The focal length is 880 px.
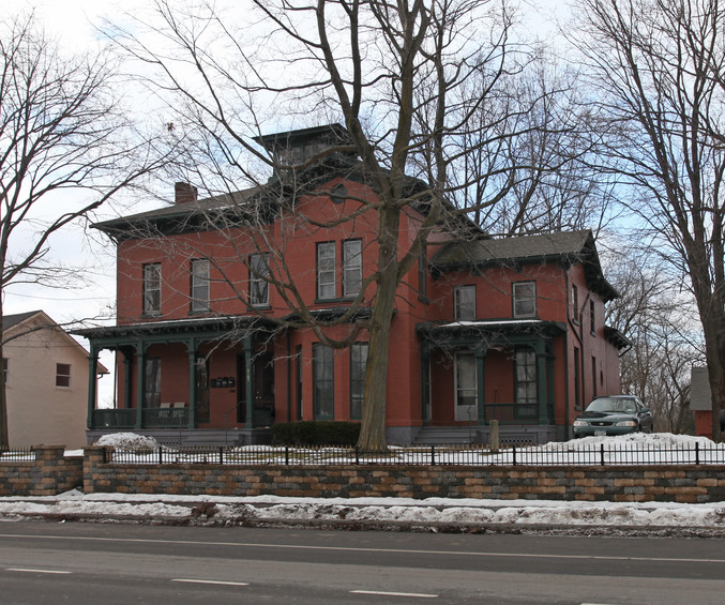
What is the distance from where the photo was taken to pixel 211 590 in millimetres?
9287

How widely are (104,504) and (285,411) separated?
12986 millimetres

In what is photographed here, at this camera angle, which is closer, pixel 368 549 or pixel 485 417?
pixel 368 549

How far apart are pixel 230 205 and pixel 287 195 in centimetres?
454

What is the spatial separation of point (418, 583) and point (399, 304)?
794 inches

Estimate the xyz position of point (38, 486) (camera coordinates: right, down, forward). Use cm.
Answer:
(-755, 429, 2032)

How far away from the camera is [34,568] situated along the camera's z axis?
36.2ft

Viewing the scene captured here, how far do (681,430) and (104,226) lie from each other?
3399cm

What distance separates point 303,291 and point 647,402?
45309 millimetres

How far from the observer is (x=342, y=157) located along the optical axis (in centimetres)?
2856

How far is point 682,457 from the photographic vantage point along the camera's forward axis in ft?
53.4

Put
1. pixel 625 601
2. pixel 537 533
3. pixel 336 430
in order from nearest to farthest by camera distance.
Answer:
1. pixel 625 601
2. pixel 537 533
3. pixel 336 430

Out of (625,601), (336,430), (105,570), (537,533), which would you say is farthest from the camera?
(336,430)

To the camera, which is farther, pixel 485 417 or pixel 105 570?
pixel 485 417

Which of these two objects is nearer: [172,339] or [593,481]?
[593,481]

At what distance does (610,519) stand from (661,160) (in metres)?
17.4

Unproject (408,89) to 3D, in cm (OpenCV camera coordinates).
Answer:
(119, -554, 2289)

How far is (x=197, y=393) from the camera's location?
32852 millimetres

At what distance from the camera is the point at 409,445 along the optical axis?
28.3m

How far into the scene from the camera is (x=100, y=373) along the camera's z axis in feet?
157

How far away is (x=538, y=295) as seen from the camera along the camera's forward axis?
30587 mm

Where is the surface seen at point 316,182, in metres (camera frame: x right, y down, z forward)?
(-1.60, -4.16, 30.47)

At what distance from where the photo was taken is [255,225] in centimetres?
2344
